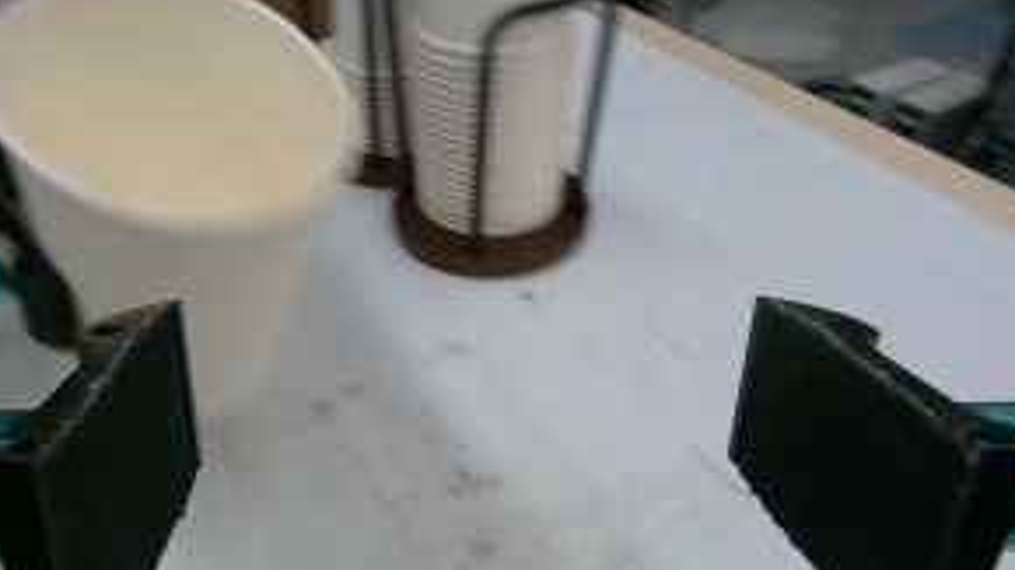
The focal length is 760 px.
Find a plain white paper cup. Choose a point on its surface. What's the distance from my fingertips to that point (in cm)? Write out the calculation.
Where the fingertips would meet: at (465, 431), depth ≈ 11.2 cm
Plain white paper cup: at (162, 103), depth ≈ 17.7 cm
Forward = object depth - fingertip depth = 17.7 - 11.2 = 6.5 cm
Right of the fingertips ≈ -6.5 cm
Down from the fingertips ≈ -7.3 cm
Straight-line distance = √(forward² + right² + down²) = √(6.5² + (-6.5)² + (-7.3)²) = 11.7 cm
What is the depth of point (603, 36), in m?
0.340
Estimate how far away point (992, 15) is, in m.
2.093
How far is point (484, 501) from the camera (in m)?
0.291
